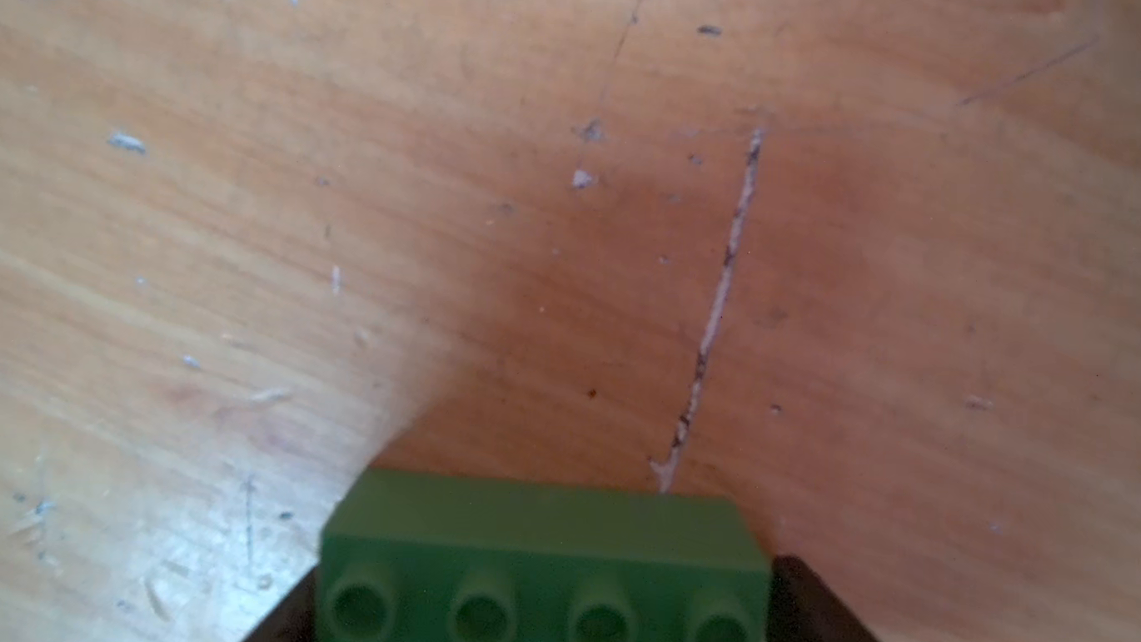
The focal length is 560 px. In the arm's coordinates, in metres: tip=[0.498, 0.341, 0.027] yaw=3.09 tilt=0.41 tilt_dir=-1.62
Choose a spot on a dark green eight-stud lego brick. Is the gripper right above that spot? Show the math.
Dark green eight-stud lego brick: pixel (544, 616)
Going straight down, the gripper lands at: (565, 595)
Gap right in the picture ≈ -0.002 m
Gap up in the picture ≈ 0.008 m, after correcting for the viewing angle (in raw pixels, the point is below the landing spot)
Picture right, in the arm's axes = (cos(yaw), sin(yaw)) = (cos(3.09), sin(3.09)) = (-0.999, 0.052)
Picture up, in the arm's axes = (-sin(yaw), cos(yaw)) = (-0.052, -0.999)
Move = gap right × picture right + gap up × picture up = -0.002 × (-0.999, 0.052) + 0.008 × (-0.052, -0.999) = (0.002, -0.008) m
Target = tip + move = (0.498, 0.341) + (0.002, -0.008) = (0.500, 0.333) m
Length of the move = √(0.002² + (-0.008)²) = 0.008 m
Lined up (within 0.02 m)? 0.008 < 0.02, so yes
